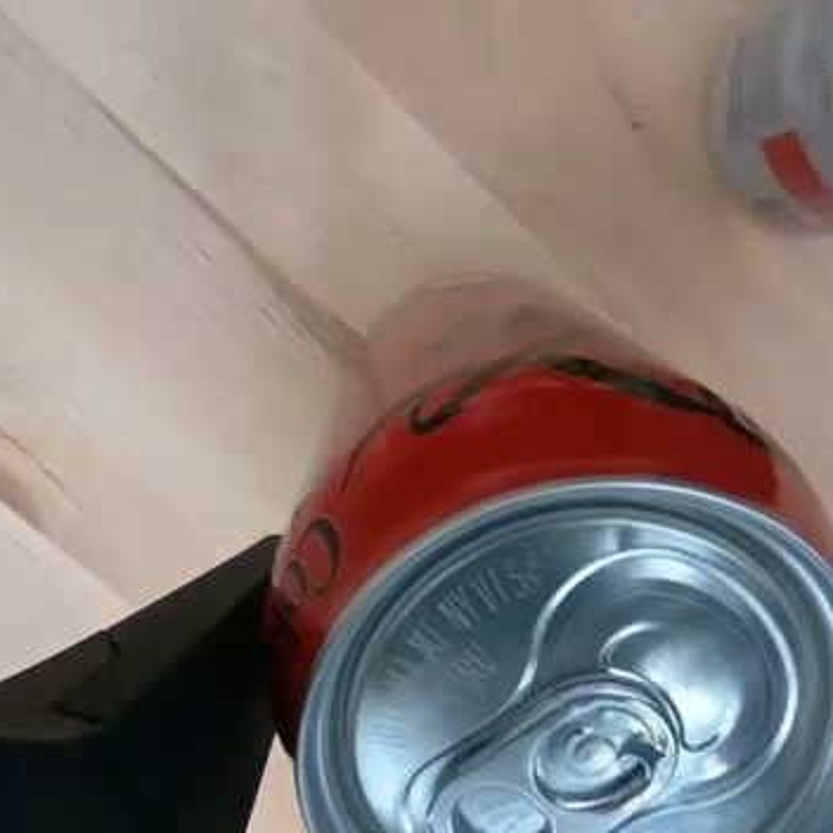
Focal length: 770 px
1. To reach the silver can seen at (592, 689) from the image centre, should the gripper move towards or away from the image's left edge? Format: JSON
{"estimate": "away from"}
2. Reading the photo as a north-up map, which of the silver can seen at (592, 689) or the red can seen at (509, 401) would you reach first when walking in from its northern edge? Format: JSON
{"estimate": "the red can"}
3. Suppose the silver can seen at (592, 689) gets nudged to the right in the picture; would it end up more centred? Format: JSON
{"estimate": "no"}
